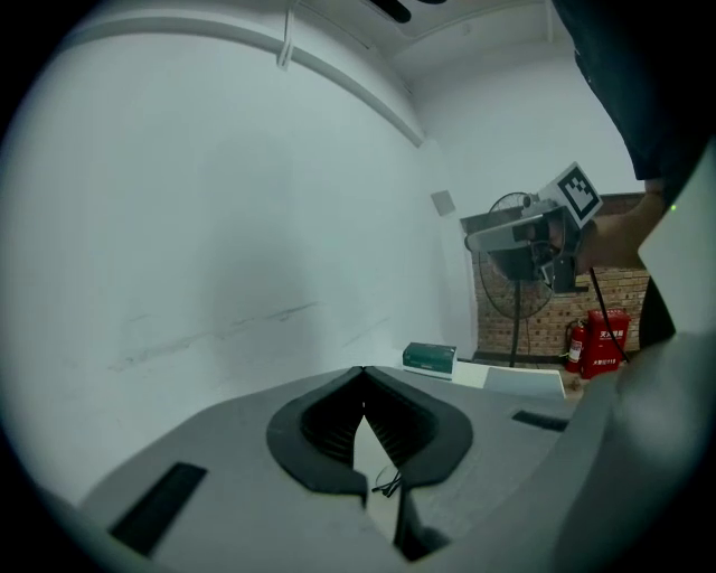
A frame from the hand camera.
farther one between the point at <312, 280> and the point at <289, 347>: point at <312, 280>
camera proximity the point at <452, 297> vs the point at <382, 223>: point at <382, 223>
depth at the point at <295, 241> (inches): 17
